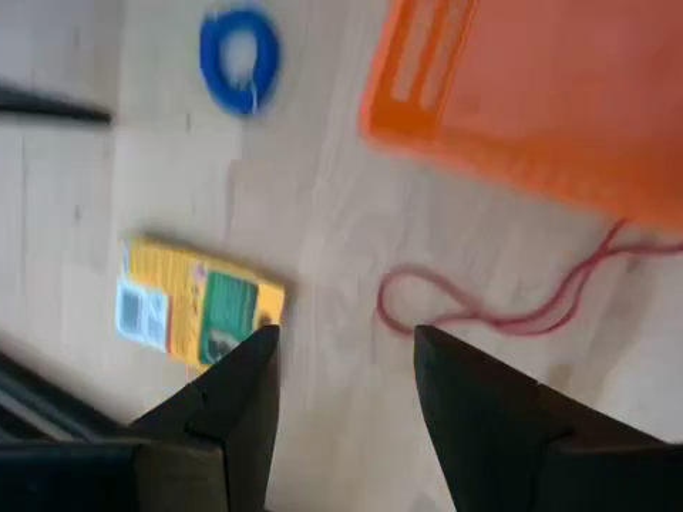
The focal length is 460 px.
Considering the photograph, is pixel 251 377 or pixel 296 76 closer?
pixel 251 377

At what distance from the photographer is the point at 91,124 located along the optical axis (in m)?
0.296

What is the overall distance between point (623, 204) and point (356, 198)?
4.63 inches

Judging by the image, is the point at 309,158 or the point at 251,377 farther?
the point at 309,158

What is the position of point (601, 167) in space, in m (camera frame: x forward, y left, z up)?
(0.186, -0.100, 0.034)

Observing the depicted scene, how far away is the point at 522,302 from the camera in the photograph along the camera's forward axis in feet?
0.702

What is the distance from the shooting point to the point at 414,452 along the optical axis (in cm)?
25.5

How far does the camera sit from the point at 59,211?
33.1 centimetres

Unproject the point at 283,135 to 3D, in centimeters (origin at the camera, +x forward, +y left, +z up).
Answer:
(24.2, 3.1, 6.3)

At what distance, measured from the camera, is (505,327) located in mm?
219

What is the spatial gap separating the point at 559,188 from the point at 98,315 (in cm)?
32.5

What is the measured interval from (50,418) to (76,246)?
6.18 inches

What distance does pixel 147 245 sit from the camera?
29.5 centimetres

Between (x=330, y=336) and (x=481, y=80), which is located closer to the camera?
(x=481, y=80)

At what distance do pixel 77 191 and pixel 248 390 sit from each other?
0.310 meters

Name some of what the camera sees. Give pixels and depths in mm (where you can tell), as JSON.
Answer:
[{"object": "blue rubber band", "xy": [239, 59]}, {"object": "crayon box", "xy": [201, 302], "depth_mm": 279}, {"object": "red rubber band", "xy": [507, 320]}]

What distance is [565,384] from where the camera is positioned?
215 mm

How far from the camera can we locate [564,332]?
8.26 inches
